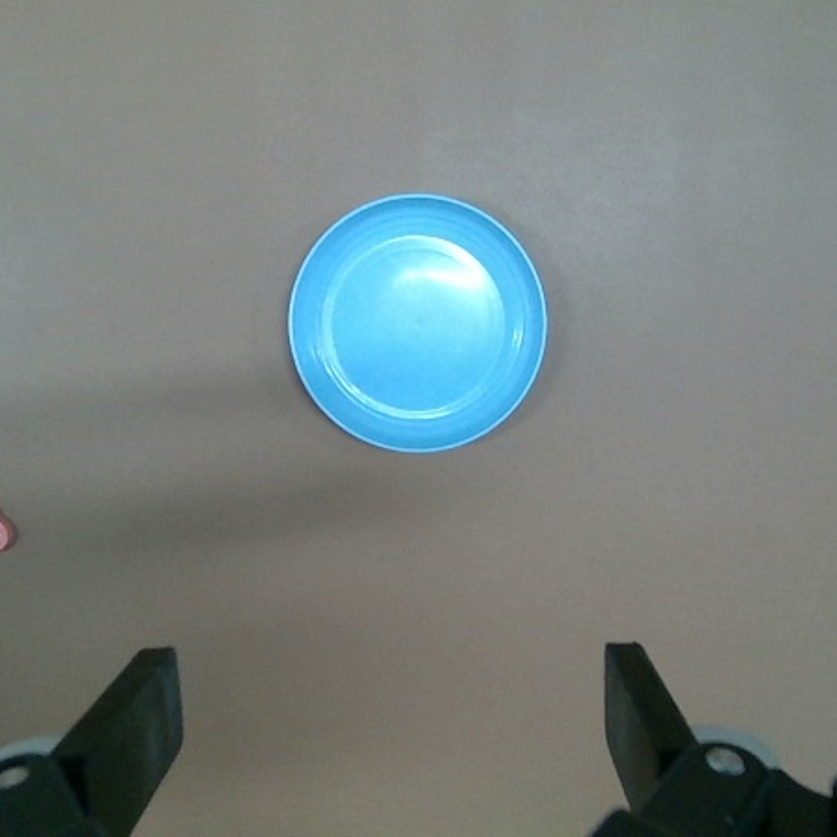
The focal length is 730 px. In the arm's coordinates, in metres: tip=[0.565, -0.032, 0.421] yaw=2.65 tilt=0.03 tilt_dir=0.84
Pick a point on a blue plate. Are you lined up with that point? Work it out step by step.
Blue plate: pixel (419, 324)
Where the gripper would land: (426, 390)
Offset right in the picture ≈ -0.005 m
Offset up in the picture ≈ 0.053 m
Picture right, in the arm's axes = (cos(yaw), sin(yaw)) = (cos(2.65), sin(2.65)) = (-0.882, 0.472)
Picture up, in the arm's axes = (-sin(yaw), cos(yaw)) = (-0.472, -0.882)
Move = offset right × picture right + offset up × picture up = -0.005 × (-0.882, 0.472) + 0.053 × (-0.472, -0.882) = (-0.021, -0.049) m
Goal = tip + move = (0.565, -0.032) + (-0.021, -0.049) = (0.544, -0.081) m
Length of the move = √((-0.021)² + (-0.049)²) = 0.053 m
Lined up (within 0.02 m)? 0.053 ≥ 0.02, so no
